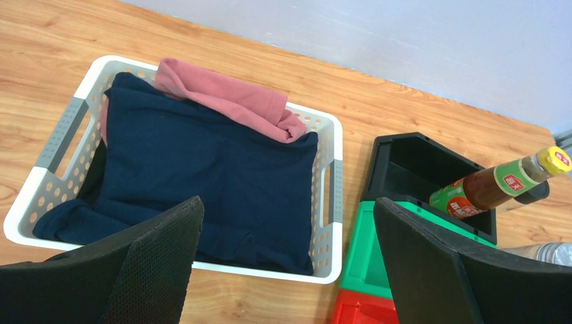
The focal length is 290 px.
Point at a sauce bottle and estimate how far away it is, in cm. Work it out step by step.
Pixel: (491, 185)
Edges: (494, 166), (506, 200)
Size in pixels = √((506 - 494)² + (200 - 166)²) = 36 px
Physical size ≈ 4.4 cm
Depth = focal length × physical size / size in pixels = 290 × 4.4 / 36 = 35.4 cm
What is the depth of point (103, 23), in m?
0.435
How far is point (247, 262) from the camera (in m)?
0.287
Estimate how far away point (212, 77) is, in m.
0.340
